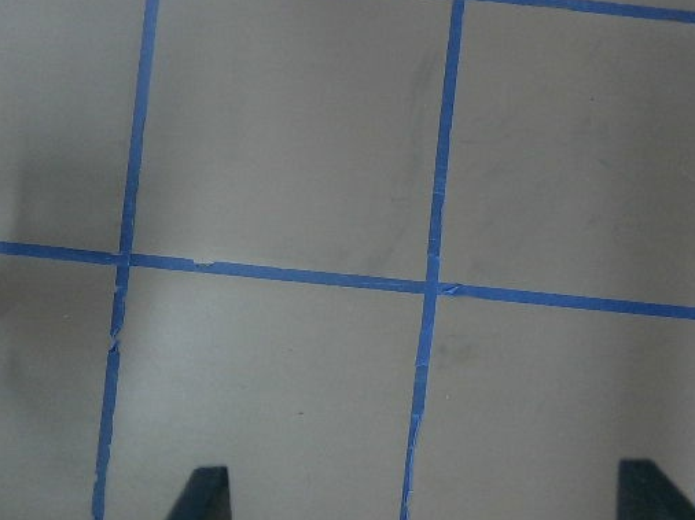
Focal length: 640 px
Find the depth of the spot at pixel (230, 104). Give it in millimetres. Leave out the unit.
503
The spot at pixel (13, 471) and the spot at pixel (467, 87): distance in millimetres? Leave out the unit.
469
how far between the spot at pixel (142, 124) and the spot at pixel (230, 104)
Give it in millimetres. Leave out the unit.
71
